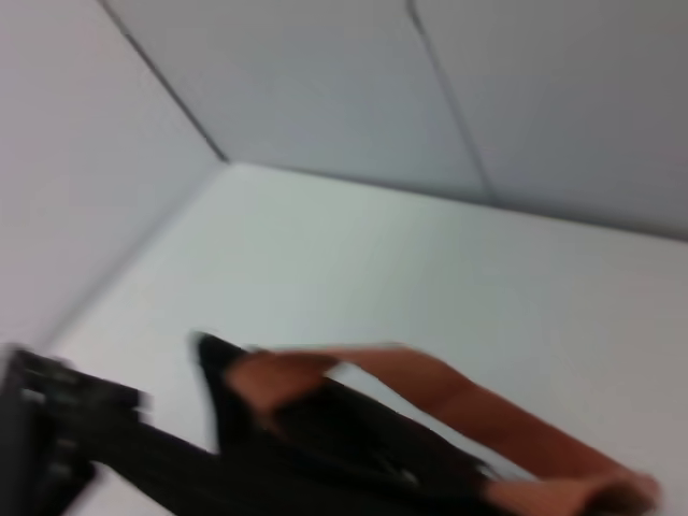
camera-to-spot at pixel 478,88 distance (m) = 0.459
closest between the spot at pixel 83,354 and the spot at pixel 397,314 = spot at pixel 397,314
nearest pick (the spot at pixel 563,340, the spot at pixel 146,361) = spot at pixel 563,340
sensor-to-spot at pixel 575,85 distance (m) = 0.407
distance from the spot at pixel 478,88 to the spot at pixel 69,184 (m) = 0.467
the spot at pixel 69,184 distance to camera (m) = 0.708
